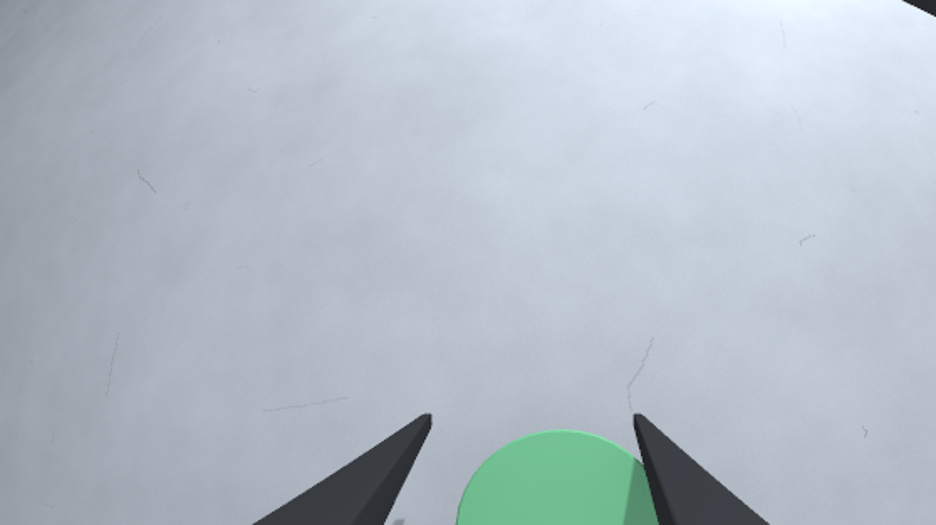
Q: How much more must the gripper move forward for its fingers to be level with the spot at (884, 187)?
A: 51 millimeters.
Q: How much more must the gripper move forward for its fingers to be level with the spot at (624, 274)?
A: 39 millimeters.
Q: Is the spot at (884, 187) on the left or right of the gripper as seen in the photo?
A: Right.
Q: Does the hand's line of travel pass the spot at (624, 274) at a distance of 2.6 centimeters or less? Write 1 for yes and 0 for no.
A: 0
